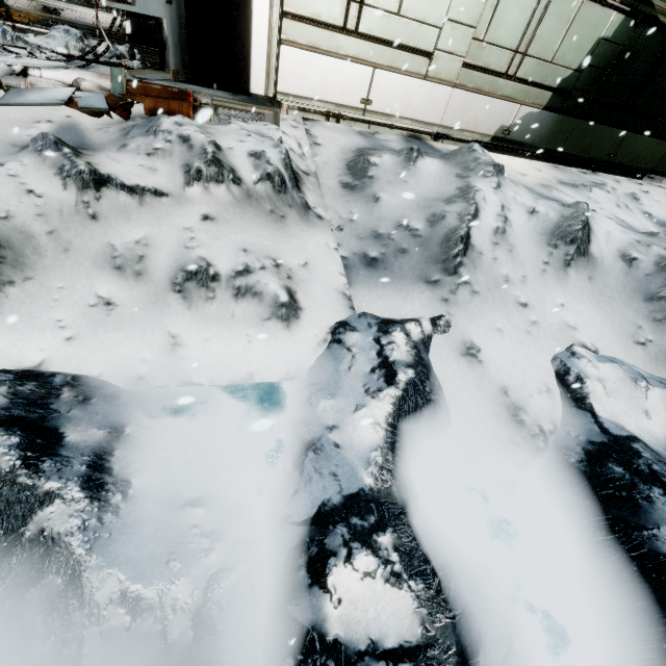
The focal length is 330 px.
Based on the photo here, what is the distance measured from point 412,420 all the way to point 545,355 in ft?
7.39

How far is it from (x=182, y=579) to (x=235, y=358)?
1.77 m

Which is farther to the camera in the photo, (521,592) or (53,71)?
(53,71)

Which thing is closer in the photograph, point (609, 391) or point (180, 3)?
point (609, 391)

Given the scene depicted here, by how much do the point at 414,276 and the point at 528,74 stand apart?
622 centimetres

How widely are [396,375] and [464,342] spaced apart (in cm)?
131

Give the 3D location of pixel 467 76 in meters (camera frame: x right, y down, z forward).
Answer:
(2.78, -5.29, 6.87)

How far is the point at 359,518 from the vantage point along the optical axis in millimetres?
2281

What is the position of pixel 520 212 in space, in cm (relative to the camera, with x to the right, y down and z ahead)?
(308, -197, 546)

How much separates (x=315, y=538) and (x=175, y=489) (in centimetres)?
109

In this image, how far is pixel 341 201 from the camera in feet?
17.4

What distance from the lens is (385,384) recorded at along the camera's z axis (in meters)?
3.20

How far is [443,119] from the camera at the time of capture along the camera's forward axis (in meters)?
7.36

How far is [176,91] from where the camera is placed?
5.34m

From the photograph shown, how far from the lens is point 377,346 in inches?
139

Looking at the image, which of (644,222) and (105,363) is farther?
(644,222)

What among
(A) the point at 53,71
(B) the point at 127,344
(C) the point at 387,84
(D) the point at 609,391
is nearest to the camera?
(B) the point at 127,344

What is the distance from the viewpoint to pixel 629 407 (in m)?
3.89

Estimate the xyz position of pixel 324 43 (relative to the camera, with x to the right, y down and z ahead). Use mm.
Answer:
(-159, -5195, 5969)

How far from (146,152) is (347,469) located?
4022mm

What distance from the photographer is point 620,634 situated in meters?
2.47

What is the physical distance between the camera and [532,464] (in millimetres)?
3312

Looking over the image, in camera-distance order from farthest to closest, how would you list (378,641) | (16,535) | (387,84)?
(387,84), (16,535), (378,641)
